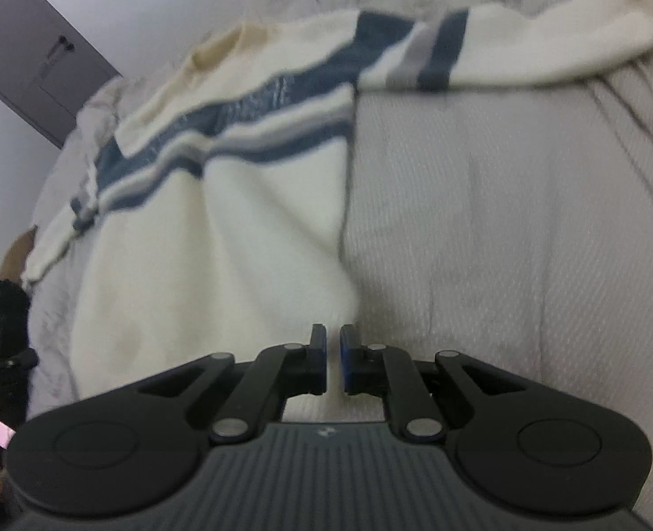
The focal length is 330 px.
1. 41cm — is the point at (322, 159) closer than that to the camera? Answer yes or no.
yes
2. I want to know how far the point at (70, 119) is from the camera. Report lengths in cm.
approx. 147.5cm
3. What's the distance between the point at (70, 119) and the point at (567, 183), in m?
approx. 2.358m
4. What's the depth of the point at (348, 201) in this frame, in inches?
approx. 11.7in
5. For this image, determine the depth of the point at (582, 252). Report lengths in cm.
approx. 19.0cm
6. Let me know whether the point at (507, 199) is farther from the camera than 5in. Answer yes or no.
yes
